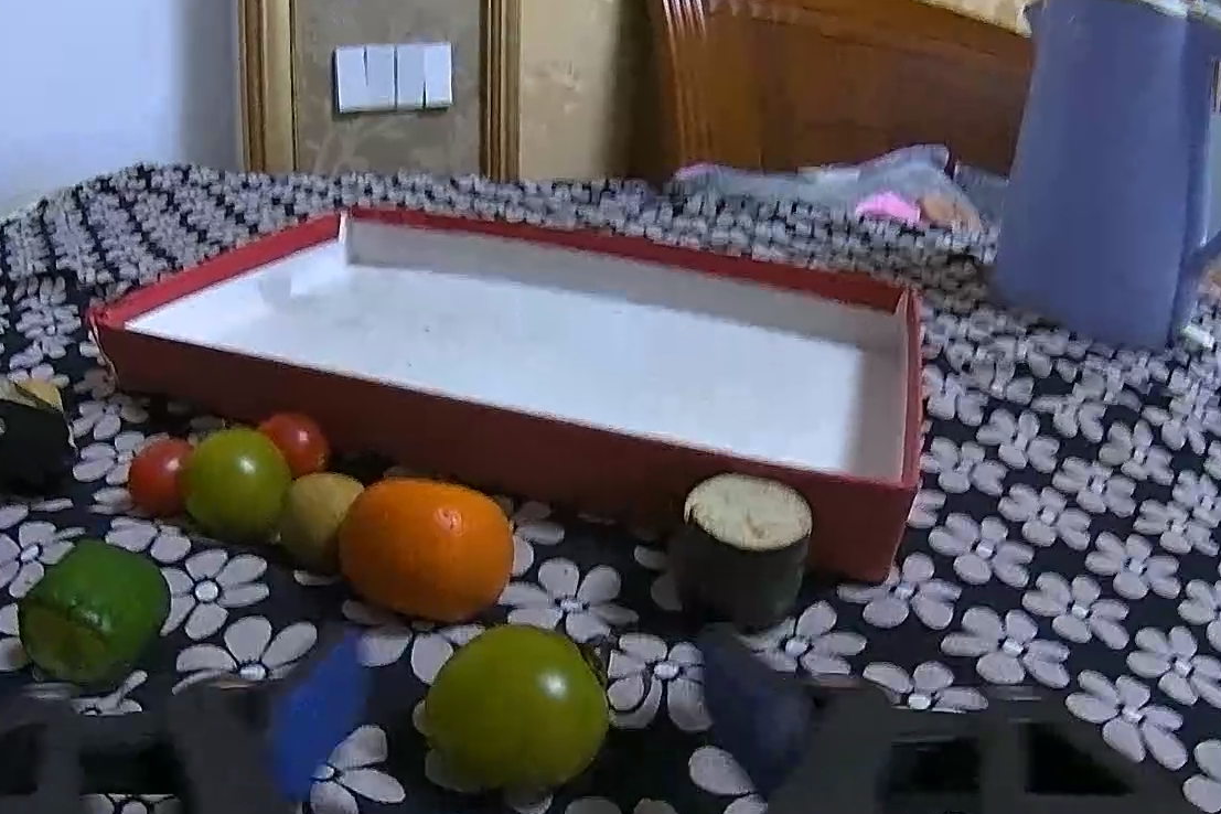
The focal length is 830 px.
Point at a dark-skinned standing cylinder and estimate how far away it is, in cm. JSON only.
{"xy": [746, 549], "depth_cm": 18.9}
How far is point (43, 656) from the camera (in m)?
0.165
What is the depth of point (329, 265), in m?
0.449
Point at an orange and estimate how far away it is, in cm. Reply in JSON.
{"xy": [426, 549], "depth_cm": 18.8}
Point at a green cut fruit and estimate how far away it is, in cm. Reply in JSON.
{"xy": [95, 610], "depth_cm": 16.4}
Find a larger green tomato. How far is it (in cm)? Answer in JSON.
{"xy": [517, 707], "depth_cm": 14.2}
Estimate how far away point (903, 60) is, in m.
1.418
